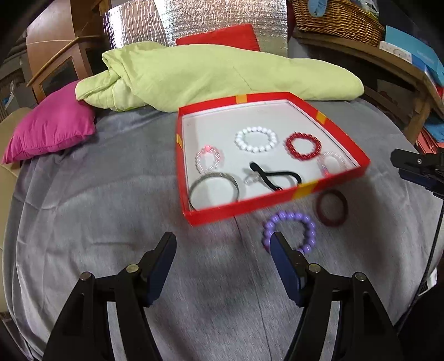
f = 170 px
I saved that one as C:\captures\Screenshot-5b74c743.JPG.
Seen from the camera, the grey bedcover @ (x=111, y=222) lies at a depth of 8.0 inches.
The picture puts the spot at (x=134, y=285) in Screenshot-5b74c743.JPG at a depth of 2.5 inches.
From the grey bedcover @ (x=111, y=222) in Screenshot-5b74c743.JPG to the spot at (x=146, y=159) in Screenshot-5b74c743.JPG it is 5.0 inches.
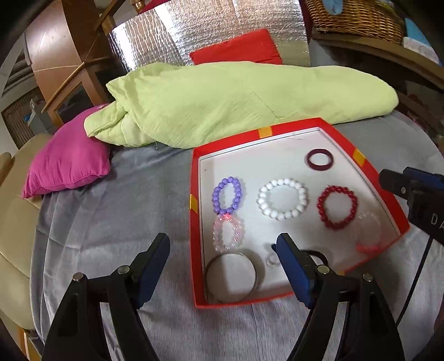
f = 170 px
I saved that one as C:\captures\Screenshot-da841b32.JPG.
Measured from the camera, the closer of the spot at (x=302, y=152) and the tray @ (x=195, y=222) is the tray @ (x=195, y=222).
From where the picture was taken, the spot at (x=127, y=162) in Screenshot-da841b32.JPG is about 16.7 inches away.
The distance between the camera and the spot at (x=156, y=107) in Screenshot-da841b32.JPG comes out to 11.9 inches.
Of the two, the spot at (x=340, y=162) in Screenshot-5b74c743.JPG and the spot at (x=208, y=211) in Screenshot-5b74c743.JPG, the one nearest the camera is the spot at (x=208, y=211) in Screenshot-5b74c743.JPG.
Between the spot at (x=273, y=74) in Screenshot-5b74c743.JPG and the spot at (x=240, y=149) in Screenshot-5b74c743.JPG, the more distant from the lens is the spot at (x=273, y=74) in Screenshot-5b74c743.JPG.
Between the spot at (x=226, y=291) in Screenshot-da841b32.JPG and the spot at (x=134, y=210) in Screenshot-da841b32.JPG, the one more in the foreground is the spot at (x=226, y=291) in Screenshot-da841b32.JPG.
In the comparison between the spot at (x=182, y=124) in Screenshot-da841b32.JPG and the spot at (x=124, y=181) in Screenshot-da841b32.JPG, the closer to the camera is the spot at (x=182, y=124) in Screenshot-da841b32.JPG.
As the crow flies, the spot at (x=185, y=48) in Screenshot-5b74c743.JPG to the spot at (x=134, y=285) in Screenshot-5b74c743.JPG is 18.6 inches.
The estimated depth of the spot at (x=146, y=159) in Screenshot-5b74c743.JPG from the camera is 11.0 inches.
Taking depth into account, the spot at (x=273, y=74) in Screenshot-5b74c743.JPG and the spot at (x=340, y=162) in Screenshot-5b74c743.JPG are 11.2 inches apart.
